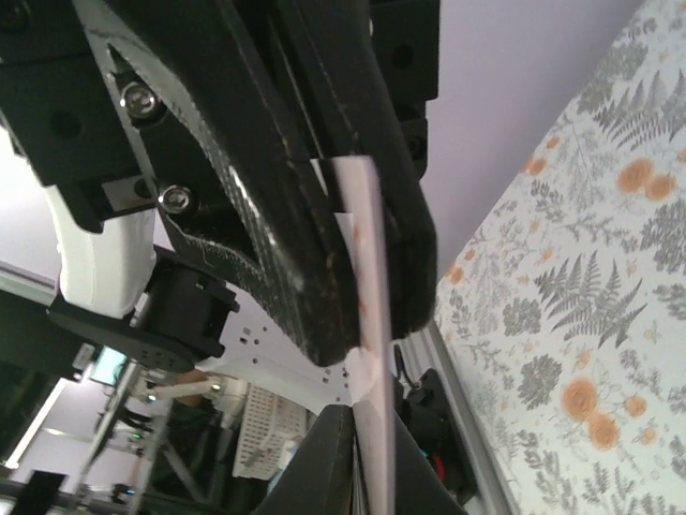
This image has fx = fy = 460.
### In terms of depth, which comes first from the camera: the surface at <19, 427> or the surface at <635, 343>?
the surface at <635, 343>

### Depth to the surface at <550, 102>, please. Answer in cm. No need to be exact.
71 cm

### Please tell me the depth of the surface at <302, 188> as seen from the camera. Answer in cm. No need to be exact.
5 cm

